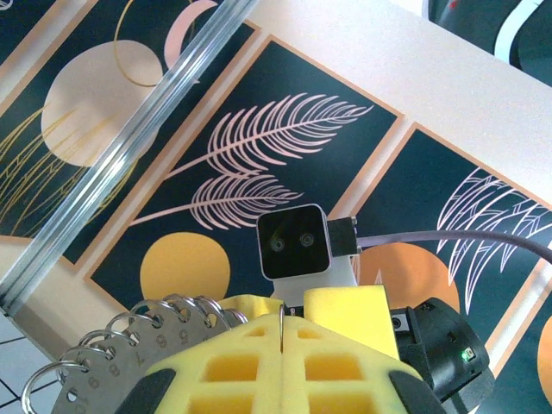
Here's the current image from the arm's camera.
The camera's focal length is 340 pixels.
[INFO] further back: the spot at pixel (188, 375) or the spot at pixel (549, 193): the spot at pixel (549, 193)
[INFO] spatial distance the spot at pixel (224, 29) to the spot at pixel (291, 143): 28.3 centimetres
[INFO] spatial distance the spot at pixel (549, 193) to the spot at pixel (515, 211): 7.0 centimetres
[INFO] est. distance the spot at pixel (188, 375) to the spot at pixel (450, 127): 70.9 centimetres
